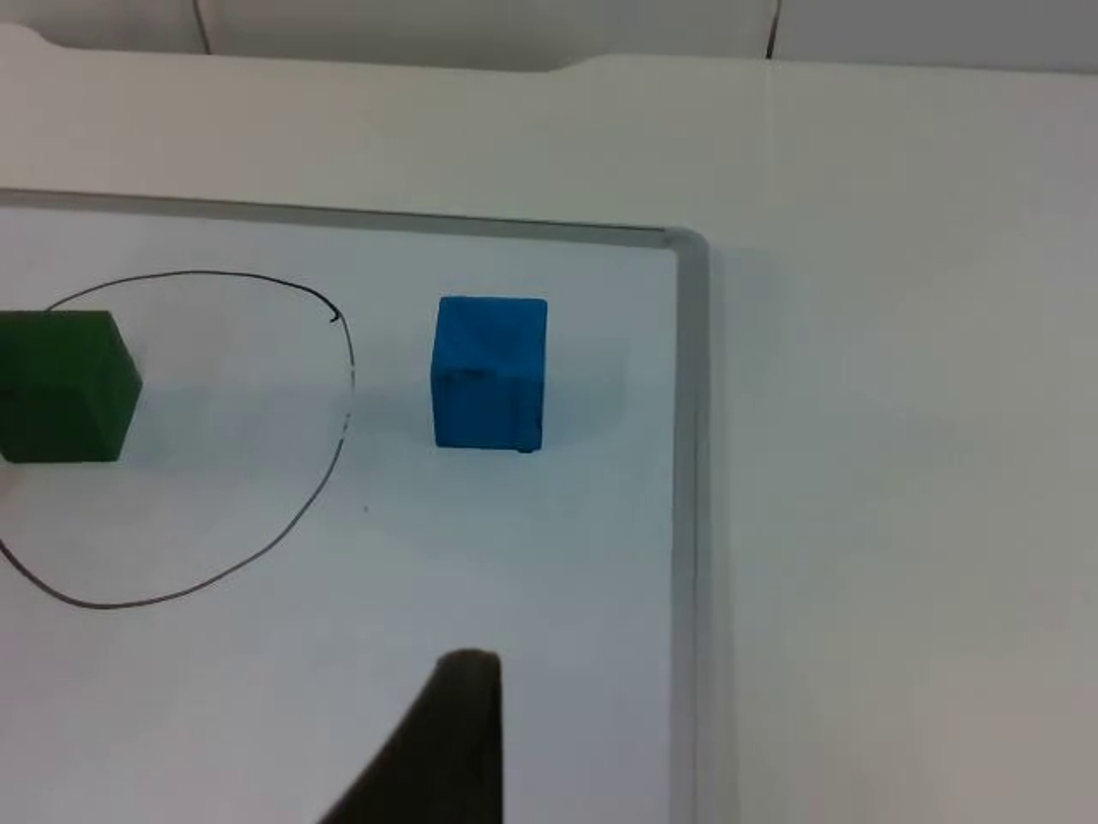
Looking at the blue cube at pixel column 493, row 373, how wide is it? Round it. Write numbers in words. five centimetres
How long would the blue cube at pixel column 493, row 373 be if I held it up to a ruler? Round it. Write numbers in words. seven centimetres
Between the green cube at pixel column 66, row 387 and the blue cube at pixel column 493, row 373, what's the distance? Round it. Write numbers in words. eighteen centimetres
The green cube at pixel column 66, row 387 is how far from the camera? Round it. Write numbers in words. forty-four centimetres
